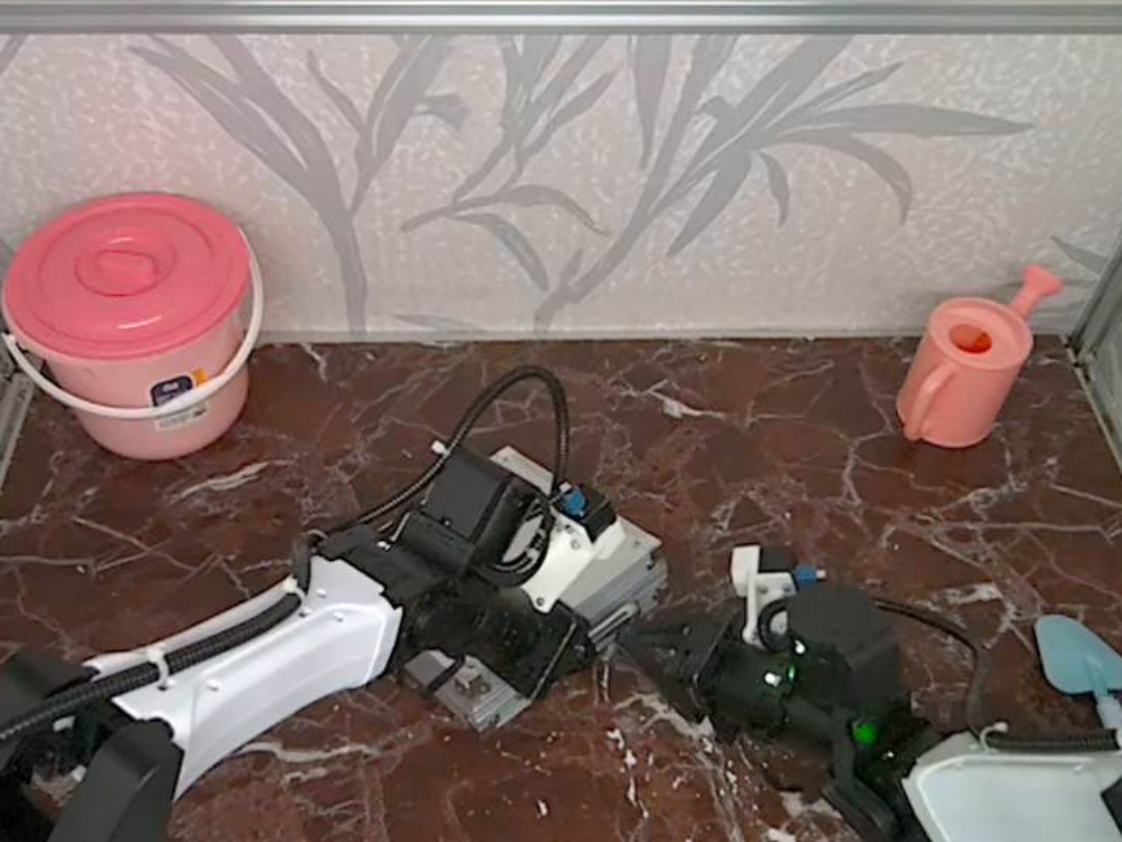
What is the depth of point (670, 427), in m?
1.165
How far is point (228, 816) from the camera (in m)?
0.905
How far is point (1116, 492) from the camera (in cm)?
111.4
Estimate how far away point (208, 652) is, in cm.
54.4
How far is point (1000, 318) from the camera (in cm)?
109.1
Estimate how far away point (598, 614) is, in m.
0.909
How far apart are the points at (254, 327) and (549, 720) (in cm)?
45.5
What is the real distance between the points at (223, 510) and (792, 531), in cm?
54.3
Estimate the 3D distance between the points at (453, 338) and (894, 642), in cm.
65.5
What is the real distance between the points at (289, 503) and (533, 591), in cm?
38.3
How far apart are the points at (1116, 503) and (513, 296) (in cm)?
63.5
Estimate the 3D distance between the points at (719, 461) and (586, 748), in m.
0.342
